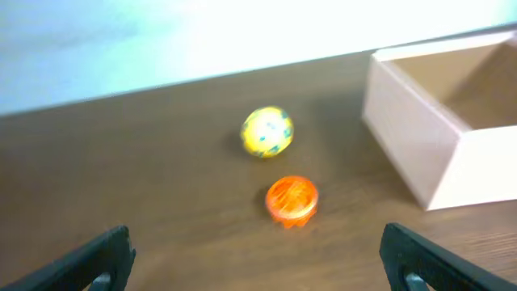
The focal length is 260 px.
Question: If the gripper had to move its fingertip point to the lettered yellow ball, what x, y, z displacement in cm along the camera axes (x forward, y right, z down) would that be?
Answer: 23.1, 1.0, -5.1

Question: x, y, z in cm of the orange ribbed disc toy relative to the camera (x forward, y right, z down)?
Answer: 27.6, 3.4, 5.4

